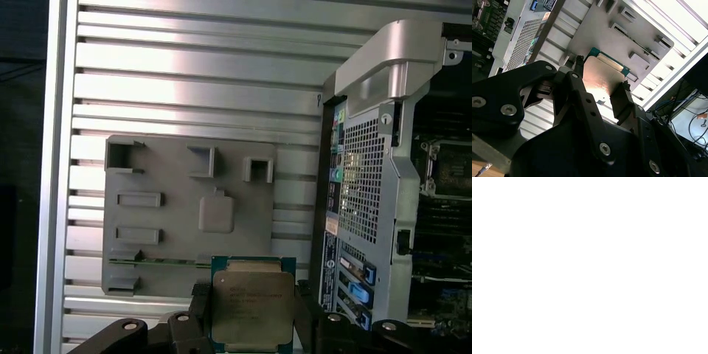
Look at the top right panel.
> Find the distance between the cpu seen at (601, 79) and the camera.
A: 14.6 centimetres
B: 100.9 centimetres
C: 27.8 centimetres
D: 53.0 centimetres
A
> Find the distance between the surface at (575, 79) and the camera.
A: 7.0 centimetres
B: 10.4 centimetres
B
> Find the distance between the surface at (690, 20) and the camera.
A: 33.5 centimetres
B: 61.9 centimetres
A
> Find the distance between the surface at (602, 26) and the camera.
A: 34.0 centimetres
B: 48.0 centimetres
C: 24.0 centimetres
A
